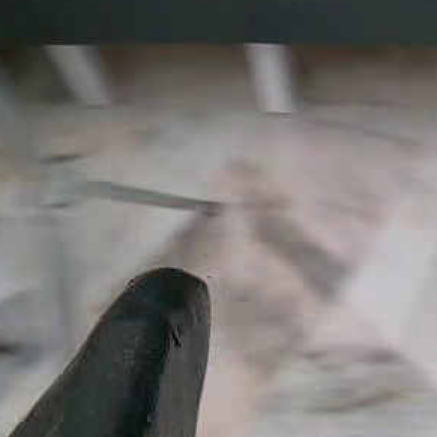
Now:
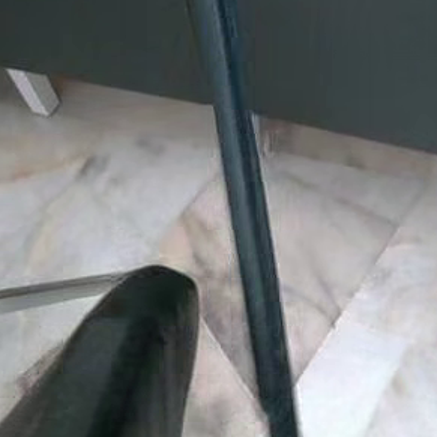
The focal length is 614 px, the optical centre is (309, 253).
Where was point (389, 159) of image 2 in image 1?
[406, 96]
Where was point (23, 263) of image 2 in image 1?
[97, 218]
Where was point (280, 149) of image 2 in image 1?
[308, 103]
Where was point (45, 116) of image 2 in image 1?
[102, 107]
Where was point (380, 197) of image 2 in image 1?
[403, 125]
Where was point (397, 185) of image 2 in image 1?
[416, 114]
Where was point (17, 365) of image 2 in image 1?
[102, 295]
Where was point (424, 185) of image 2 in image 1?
out of view
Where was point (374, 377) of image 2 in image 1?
[420, 260]
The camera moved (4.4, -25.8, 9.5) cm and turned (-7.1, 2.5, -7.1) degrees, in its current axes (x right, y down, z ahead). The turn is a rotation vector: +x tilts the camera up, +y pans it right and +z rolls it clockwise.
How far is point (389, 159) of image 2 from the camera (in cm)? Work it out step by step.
Match in image 1: (406, 96)
Lens distortion: small
Without the rotation = (406, 96) rotated by (7.1, -2.5, 7.1) degrees = (406, 26)
Disparity in y = 26 − 159 = -133 px
Pixels from centre = 26 − 253 = -227 px
Depth = (focal length × move down − pixels from centre × move ahead) / disparity = (614 × (-25.8) − (-227) × 9.5) / (-133) = (-15841.2 − (-2156.5)) / (-133) = -13684.7 / (-133) = 102.9 cm
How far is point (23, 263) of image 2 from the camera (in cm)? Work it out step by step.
Match in image 1: (97, 218)
Lens distortion: small
Without the rotation = (97, 218) rotated by (7.1, -2.5, 7.1) degrees = (73, 111)
Disparity in y = 111 − 263 = -152 px
Pixels from centre = 111 − 253 = -142 px
Depth = (focal length × move down − pixels from centre × move ahead) / disparity = (614 × (-25.8) − (-142) × 9.5) / (-152) = (-15841.2 − (-1349)) / (-152) = -14492.2 / (-152) = 95.3 cm
